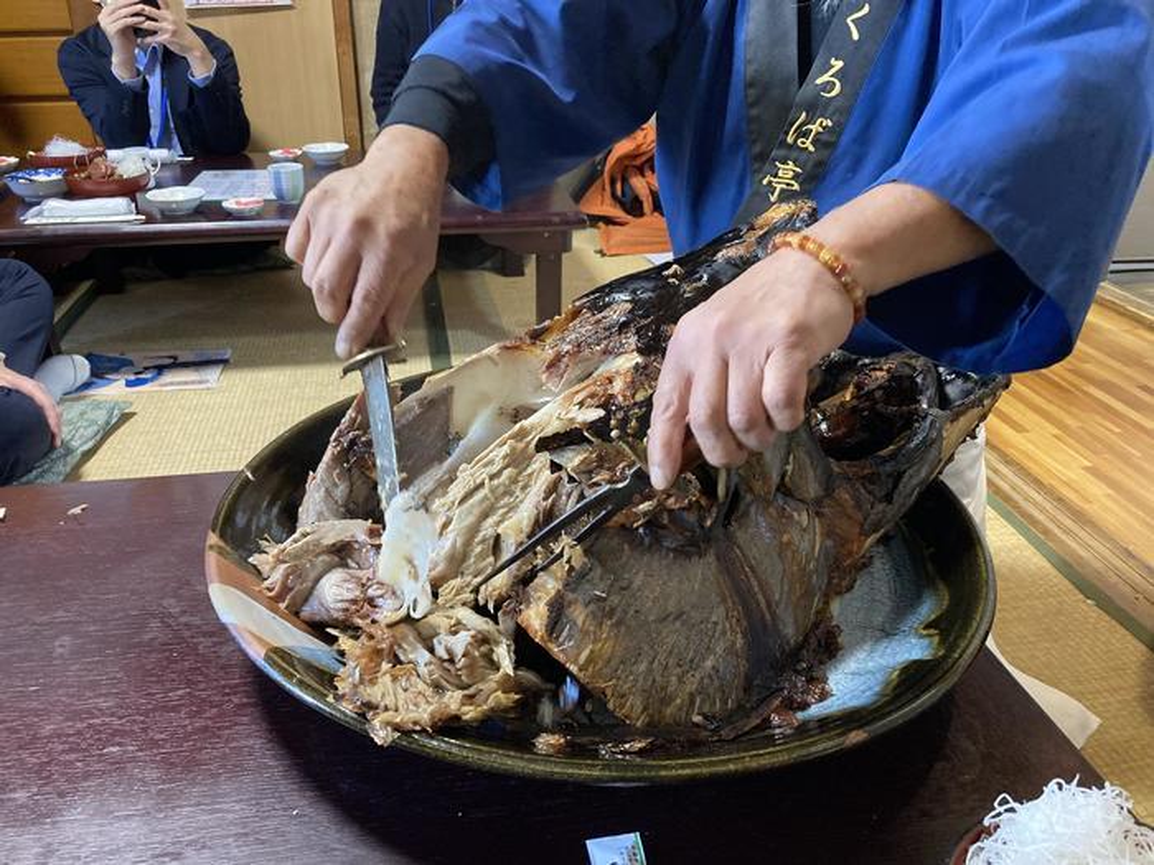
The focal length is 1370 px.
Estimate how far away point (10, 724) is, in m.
1.039
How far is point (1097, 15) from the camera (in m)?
1.018
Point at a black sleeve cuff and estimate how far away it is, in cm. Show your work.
Pixel: (445, 112)
Edge pixels: (409, 66), (487, 163)
Apparent size = √((487 - 409)² + (163 - 66)²) = 124 px
Physical size ≈ 10.5 cm
Depth = focal length · physical size / apparent size = 1370 · 10.5 / 124 = 116.0 cm
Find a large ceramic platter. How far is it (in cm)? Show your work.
Pixel: (866, 679)
Edge pixels: (213, 600), (971, 659)
Apparent size = √((971 - 213)² + (659 - 600)²) = 760 px
Physical size ≈ 58.7 cm
Depth = focal length · physical size / apparent size = 1370 · 58.7 / 760 = 105.8 cm
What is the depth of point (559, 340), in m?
1.145
